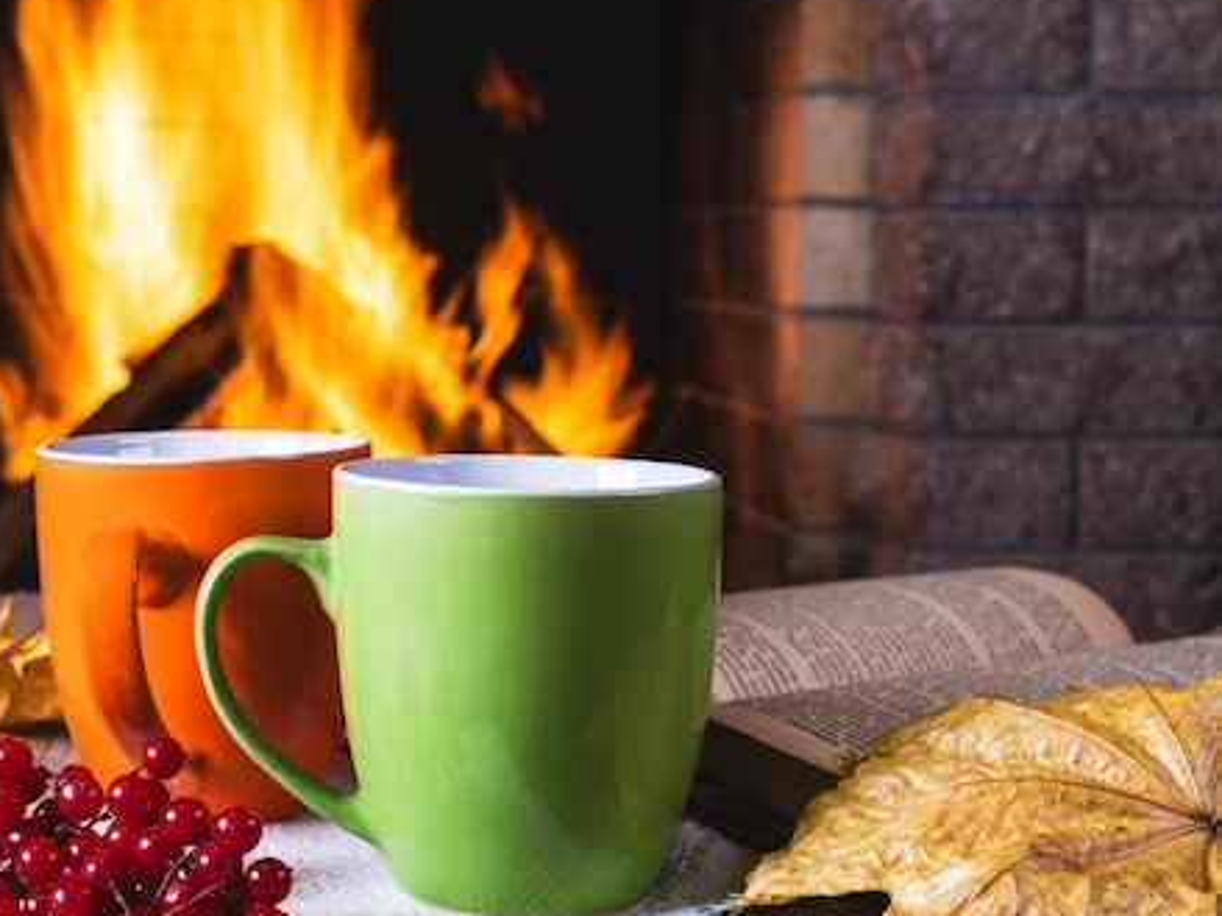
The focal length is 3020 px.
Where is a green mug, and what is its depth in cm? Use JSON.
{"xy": [508, 672], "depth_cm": 70.3}
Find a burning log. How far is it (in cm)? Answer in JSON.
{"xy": [162, 407], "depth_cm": 156.1}
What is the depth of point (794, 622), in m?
0.920
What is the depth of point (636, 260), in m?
1.765
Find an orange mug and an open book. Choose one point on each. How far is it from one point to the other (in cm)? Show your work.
Orange mug: pixel (151, 591), depth: about 76.1 cm
Open book: pixel (900, 669), depth: about 90.4 cm
Gap in the image plane: about 21.7 cm
Depth gap = 90.4 - 76.1 = 14.3 cm
Total distance = sqrt(gap in the image plane^2 + depth gap^2) = sqrt(21.7^2 + 14.3^2) = 26.0 cm
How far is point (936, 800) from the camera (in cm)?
71.1
